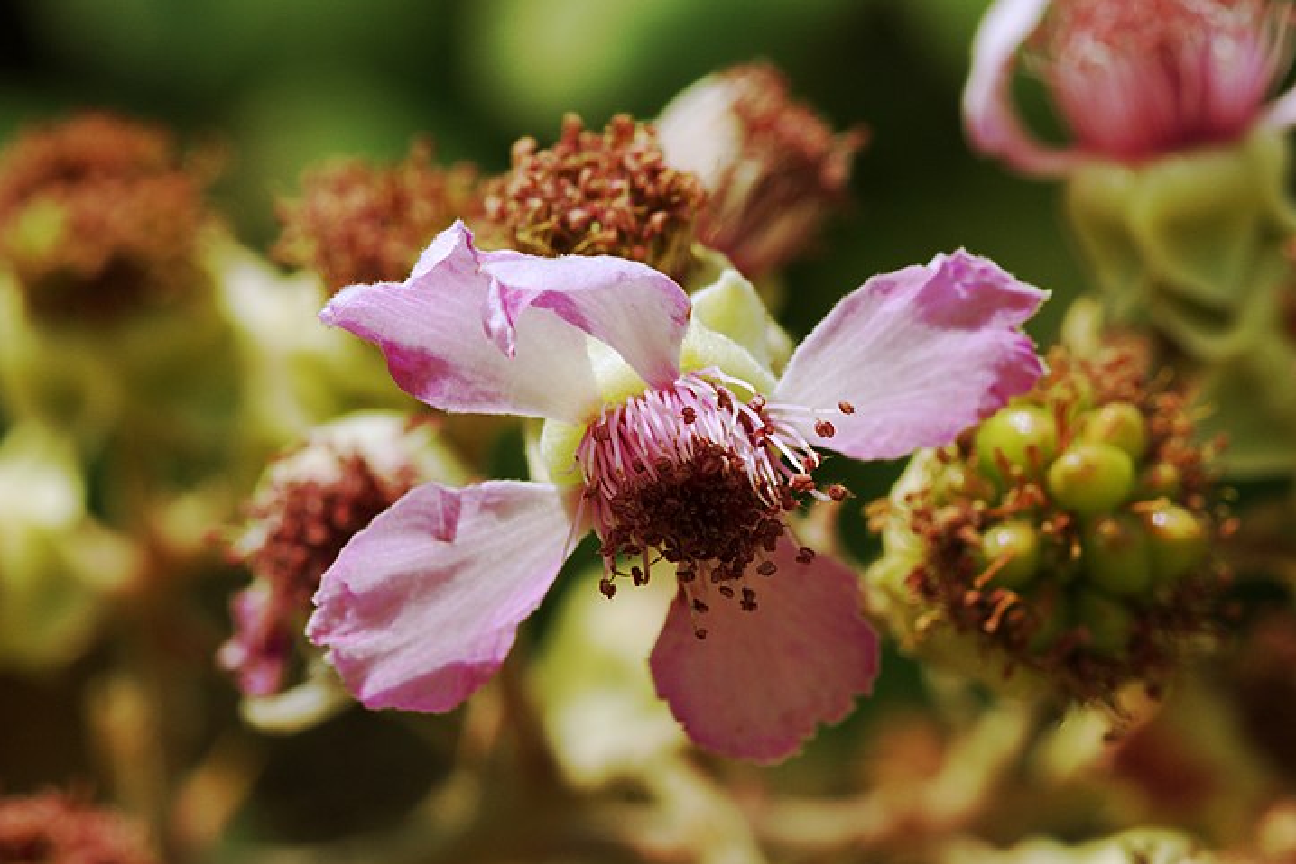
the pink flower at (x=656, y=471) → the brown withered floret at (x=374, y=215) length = 22 mm
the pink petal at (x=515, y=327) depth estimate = 80 mm
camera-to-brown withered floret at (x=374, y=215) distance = 99 mm
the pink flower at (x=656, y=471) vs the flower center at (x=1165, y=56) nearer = the pink flower
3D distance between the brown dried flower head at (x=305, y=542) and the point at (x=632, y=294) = 21 mm
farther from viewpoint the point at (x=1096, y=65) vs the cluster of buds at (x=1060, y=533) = the point at (x=1096, y=65)
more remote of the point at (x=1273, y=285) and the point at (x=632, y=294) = the point at (x=1273, y=285)
